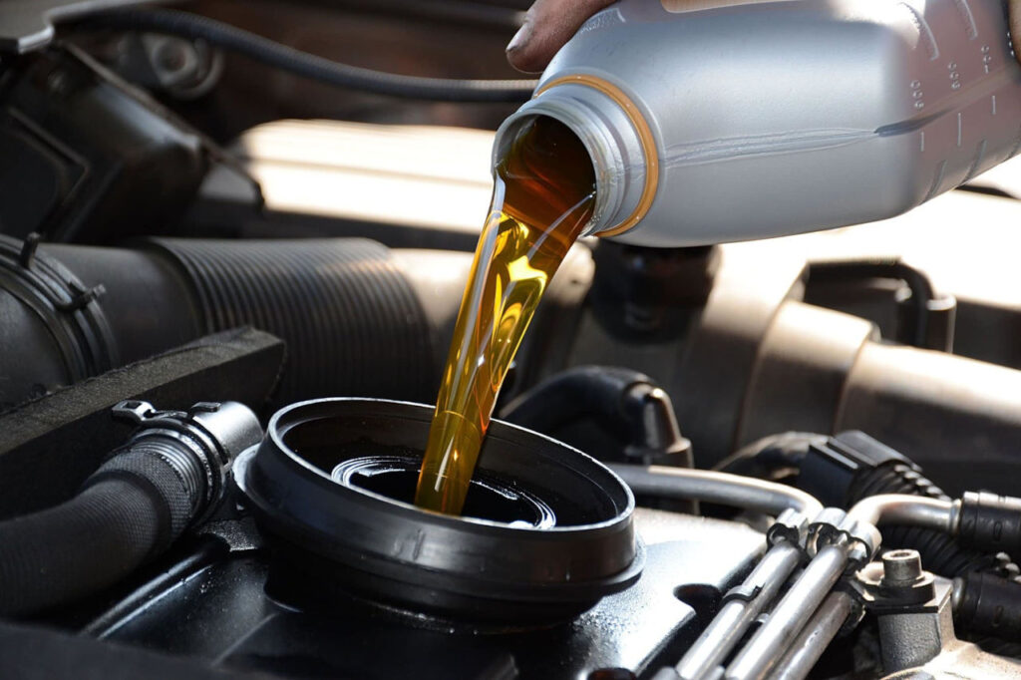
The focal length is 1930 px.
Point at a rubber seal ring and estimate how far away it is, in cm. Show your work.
Location: (642, 139)
Opposite edges: (595, 76), (648, 206)
Apparent size = √((648 − 595)² + (206 − 76)²) = 140 px
True size ≈ 4.6 cm
Depth = focal length × true size ÷ apparent size = 1930 × 4.6 ÷ 140 = 63.4 cm
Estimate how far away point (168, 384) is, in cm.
71.8
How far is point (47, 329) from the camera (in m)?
0.76
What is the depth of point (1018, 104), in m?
0.71
